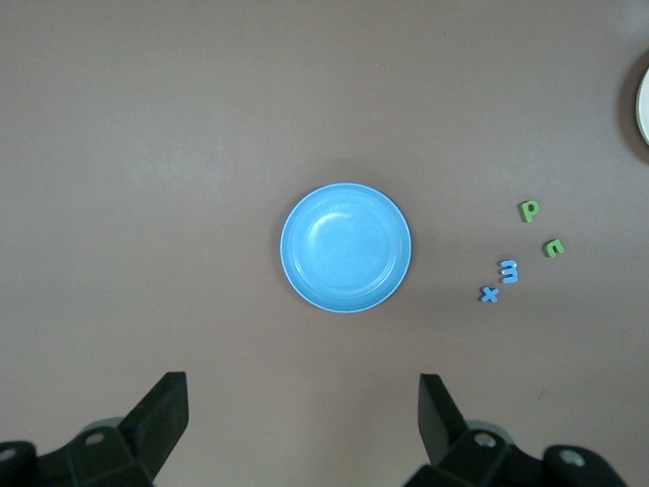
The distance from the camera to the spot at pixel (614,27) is 58.6 centimeters.
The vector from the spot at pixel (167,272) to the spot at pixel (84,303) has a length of 14.9 centimeters.
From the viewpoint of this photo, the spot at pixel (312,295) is 61.9 centimeters away.
